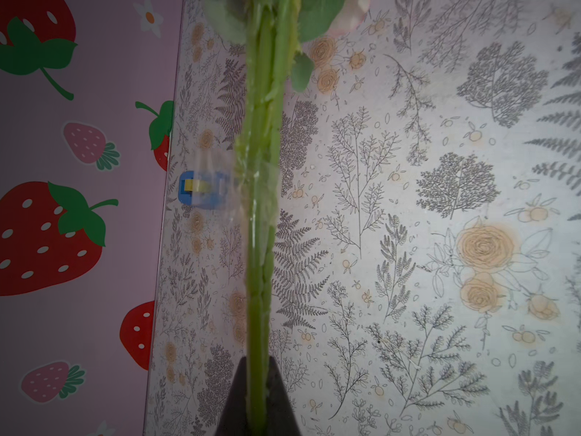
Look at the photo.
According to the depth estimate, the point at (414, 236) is 276mm from the camera.
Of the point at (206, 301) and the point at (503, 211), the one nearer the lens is the point at (503, 211).
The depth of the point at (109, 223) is 415mm.
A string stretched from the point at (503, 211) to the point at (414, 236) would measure 71mm.
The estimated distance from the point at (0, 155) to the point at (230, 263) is 356mm.
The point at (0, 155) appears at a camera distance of 294mm.
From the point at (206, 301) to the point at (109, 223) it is 227mm.
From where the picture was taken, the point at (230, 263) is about 404mm away.
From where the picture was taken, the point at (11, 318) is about 303mm away.
